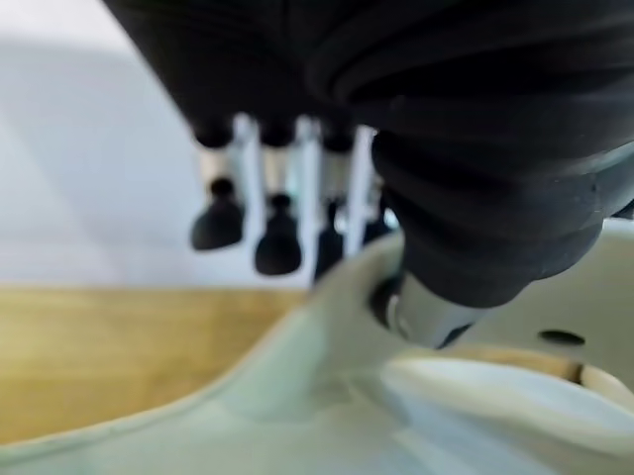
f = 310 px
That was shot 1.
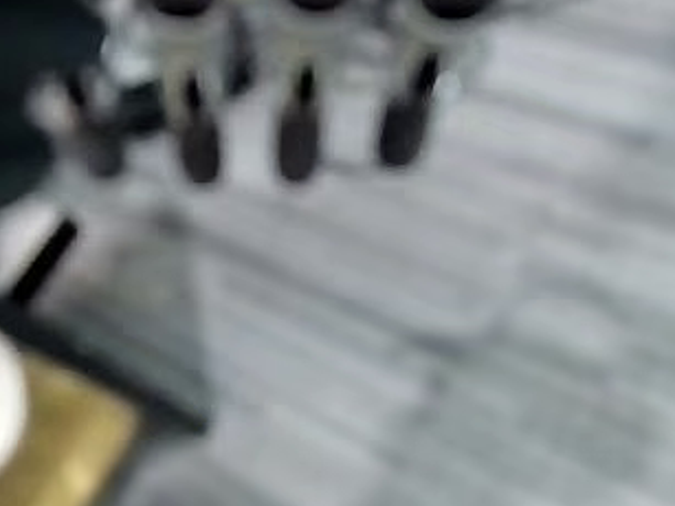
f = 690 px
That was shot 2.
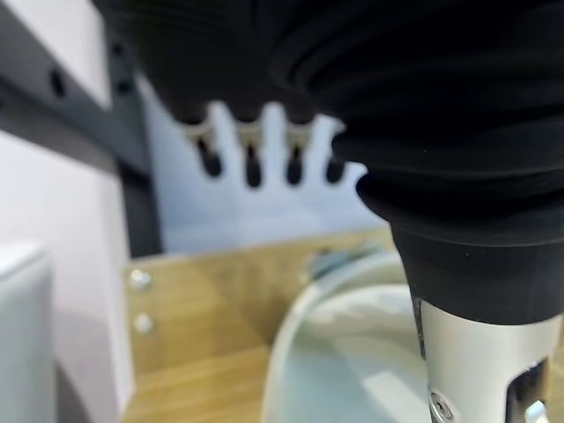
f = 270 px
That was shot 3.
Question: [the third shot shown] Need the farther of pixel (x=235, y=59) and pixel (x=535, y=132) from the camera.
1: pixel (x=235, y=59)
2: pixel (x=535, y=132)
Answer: 1: pixel (x=235, y=59)

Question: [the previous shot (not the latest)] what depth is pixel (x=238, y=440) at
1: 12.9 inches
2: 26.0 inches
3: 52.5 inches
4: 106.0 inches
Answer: 2: 26.0 inches

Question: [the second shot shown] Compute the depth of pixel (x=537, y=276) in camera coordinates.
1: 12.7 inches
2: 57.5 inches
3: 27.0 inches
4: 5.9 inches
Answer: 3: 27.0 inches

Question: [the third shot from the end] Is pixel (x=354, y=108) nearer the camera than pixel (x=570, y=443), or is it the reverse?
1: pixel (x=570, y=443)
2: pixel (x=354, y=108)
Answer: 2: pixel (x=354, y=108)

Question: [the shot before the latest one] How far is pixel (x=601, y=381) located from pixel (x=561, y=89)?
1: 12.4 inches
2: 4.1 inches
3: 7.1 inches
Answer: 1: 12.4 inches

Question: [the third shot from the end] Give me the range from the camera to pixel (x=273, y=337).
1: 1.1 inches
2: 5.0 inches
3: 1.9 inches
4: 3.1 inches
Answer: 2: 5.0 inches

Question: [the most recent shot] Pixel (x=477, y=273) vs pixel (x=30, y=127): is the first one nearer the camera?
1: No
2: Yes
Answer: 2: Yes

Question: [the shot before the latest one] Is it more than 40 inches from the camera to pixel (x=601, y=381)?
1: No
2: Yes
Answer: 1: No

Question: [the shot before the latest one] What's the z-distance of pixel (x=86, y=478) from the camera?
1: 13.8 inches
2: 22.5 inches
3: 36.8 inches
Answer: 2: 22.5 inches

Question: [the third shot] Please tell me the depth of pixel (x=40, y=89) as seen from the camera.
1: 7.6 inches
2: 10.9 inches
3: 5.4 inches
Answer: 3: 5.4 inches

